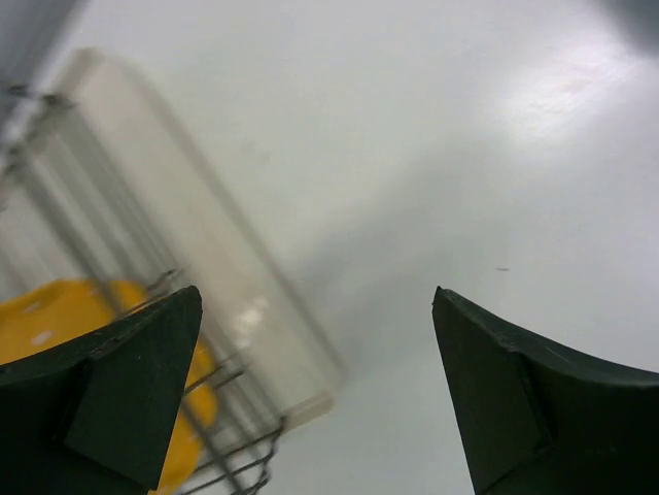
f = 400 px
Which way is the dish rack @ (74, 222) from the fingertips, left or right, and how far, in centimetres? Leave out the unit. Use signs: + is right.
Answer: -25.3
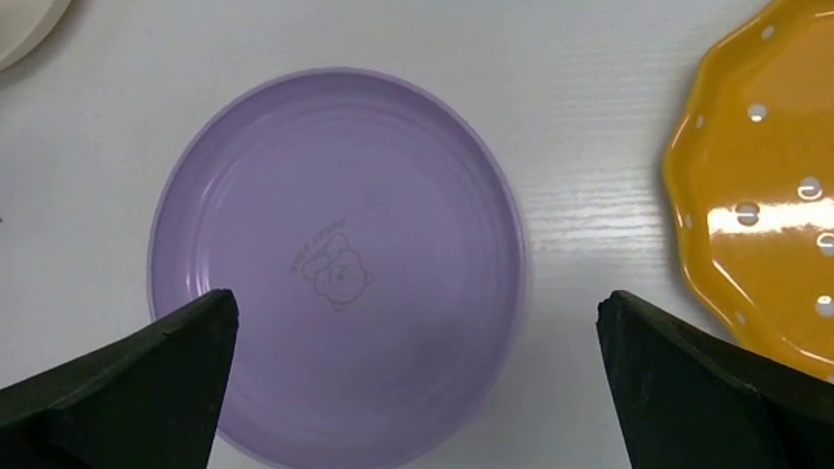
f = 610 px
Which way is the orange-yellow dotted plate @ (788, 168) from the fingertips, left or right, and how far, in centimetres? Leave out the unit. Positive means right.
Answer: 15.9
